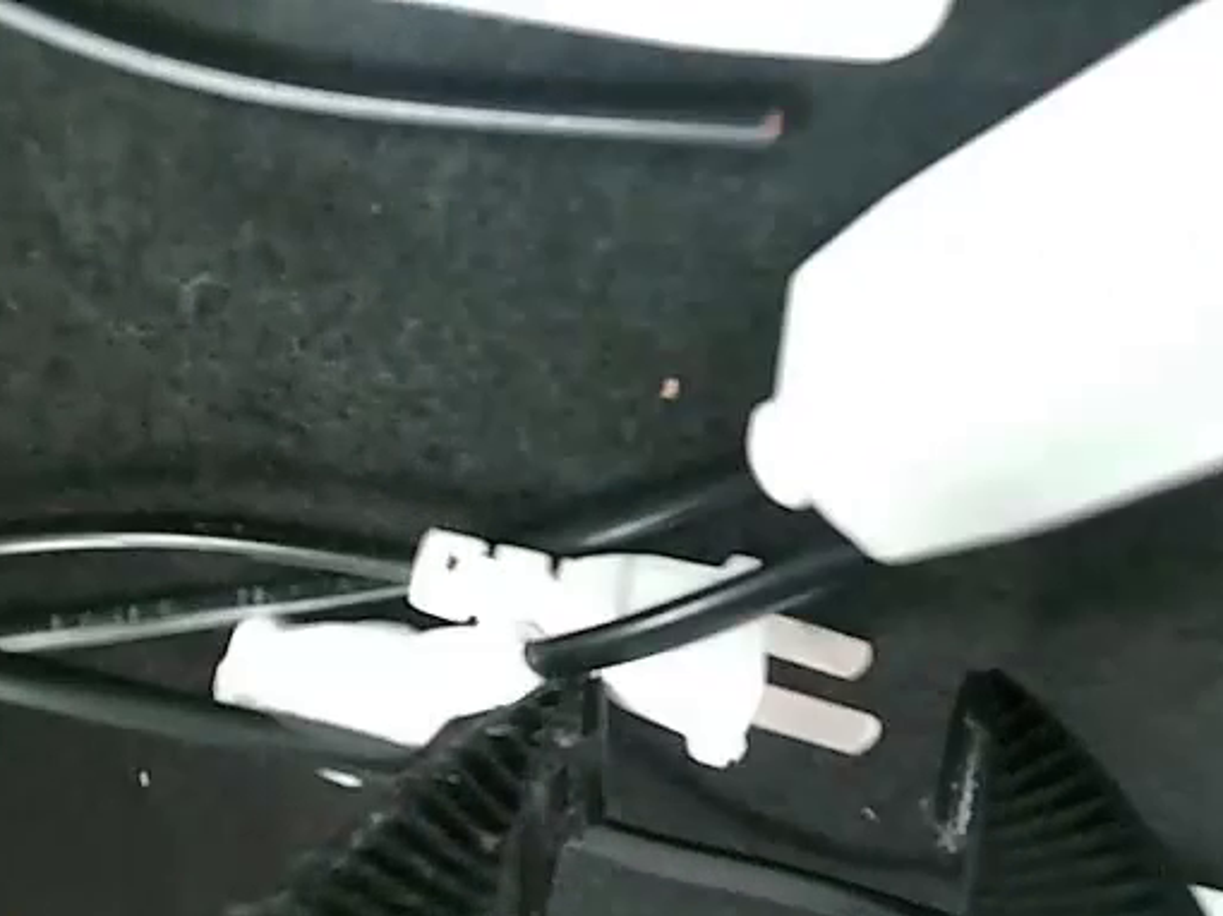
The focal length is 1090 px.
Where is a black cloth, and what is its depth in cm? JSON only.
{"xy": [217, 312], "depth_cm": 11.0}
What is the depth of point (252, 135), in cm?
9.9
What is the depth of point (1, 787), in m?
0.153
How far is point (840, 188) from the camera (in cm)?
10.2
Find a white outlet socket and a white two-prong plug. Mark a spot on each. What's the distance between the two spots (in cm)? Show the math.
White outlet socket: pixel (1133, 312), depth ≈ 7.9 cm
White two-prong plug: pixel (687, 694), depth ≈ 12.7 cm
Difference across the image ≈ 4.7 cm
Depth difference = 12.7 - 7.9 = 4.8 cm
Distance = √(difference across the image² + depth difference²) = √(4.7² + 4.8²) = 6.7 cm
